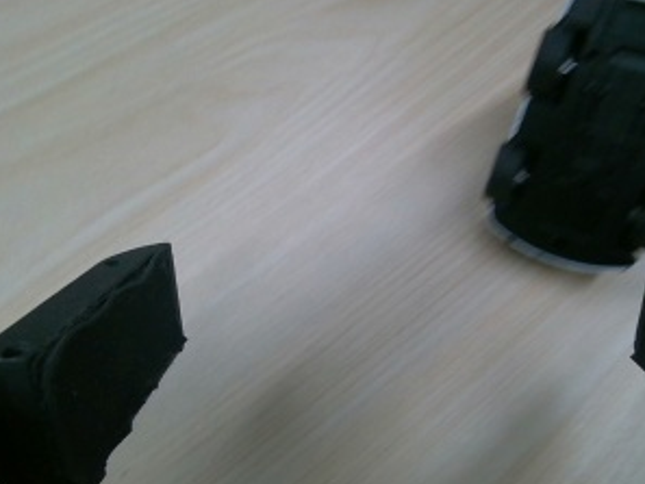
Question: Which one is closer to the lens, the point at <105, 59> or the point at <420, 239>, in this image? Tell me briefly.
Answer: The point at <420, 239>.

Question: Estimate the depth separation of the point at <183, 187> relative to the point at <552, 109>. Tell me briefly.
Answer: by 4.2 cm

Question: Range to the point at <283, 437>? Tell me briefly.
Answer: Somewhere near 11.7 cm.

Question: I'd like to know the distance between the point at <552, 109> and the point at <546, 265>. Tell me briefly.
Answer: Around 4.3 cm.

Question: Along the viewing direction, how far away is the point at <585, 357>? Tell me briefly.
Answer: Around 11.6 cm.

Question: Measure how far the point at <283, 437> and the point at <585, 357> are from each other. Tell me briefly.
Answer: Roughly 7.9 cm in a straight line.

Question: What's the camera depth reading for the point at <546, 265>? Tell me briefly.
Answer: 12.7 cm.

